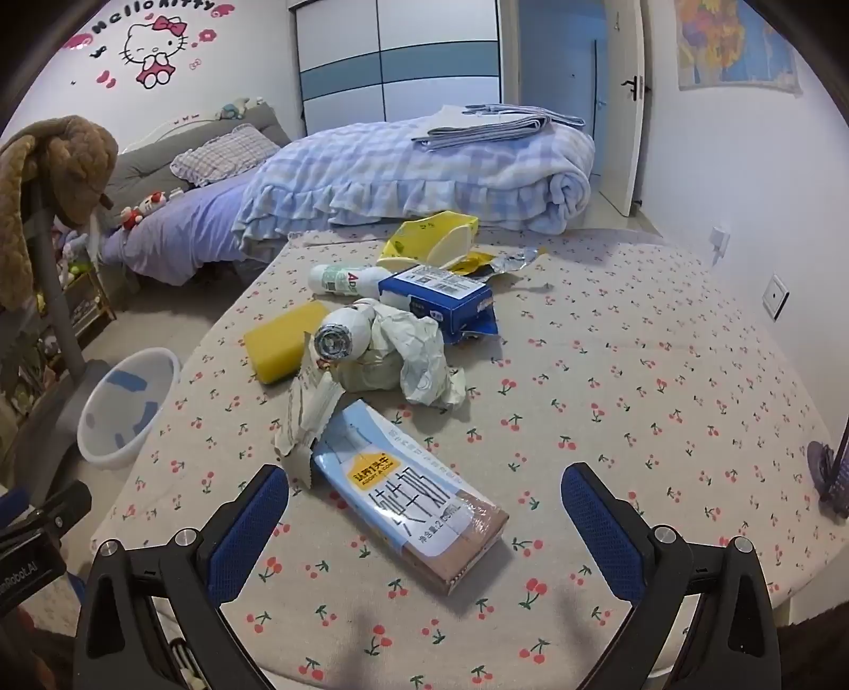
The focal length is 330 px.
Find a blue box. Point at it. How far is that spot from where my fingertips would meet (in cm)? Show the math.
Where the fingertips would meet: at (430, 463), depth ~ 12.9 cm
Blue box: at (458, 303), depth ~ 25.7 cm
Ahead = object depth - fingertip depth = 25.7 - 12.9 = 12.8 cm
Right of the fingertips ~ 2.4 cm
Down from the fingertips ~ -9.3 cm
Straight-line distance = sqrt(ahead**2 + right**2 + down**2) = sqrt(12.8**2 + 2.4**2 + (-9.3)**2) = 16.0 cm
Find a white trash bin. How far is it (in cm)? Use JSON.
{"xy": [146, 389], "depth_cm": 35.1}
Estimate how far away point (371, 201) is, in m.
0.46
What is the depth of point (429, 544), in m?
0.14
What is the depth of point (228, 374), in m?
0.28
